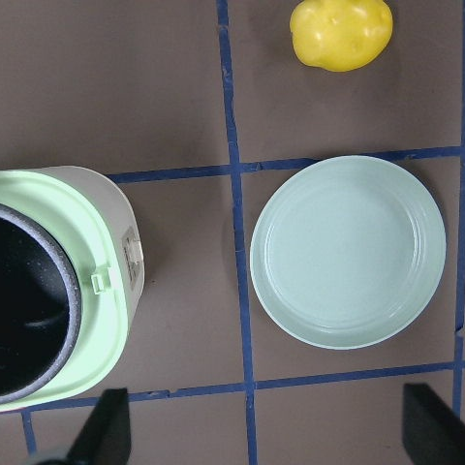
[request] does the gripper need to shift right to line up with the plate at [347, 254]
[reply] yes
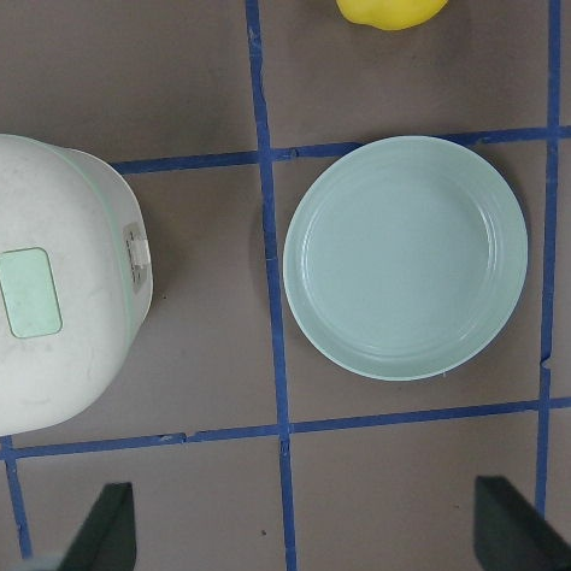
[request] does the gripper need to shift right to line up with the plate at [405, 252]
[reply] yes
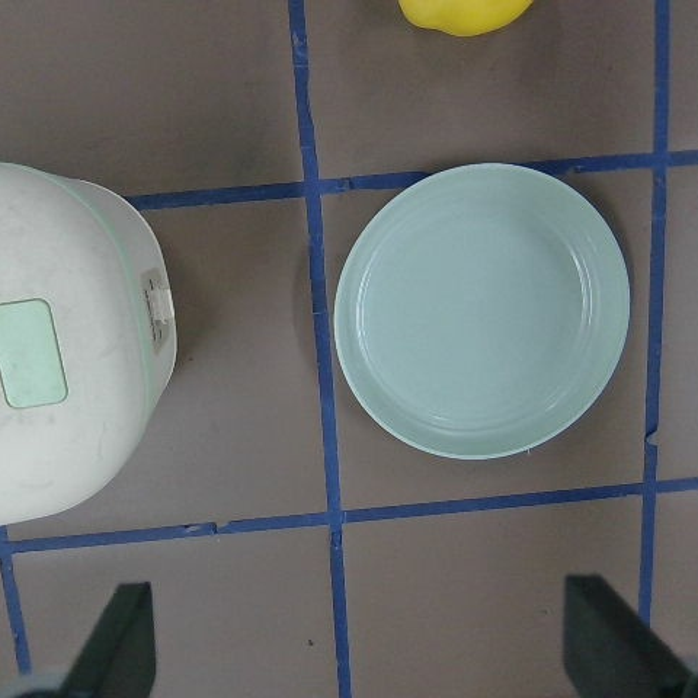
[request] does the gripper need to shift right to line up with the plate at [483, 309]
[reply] yes
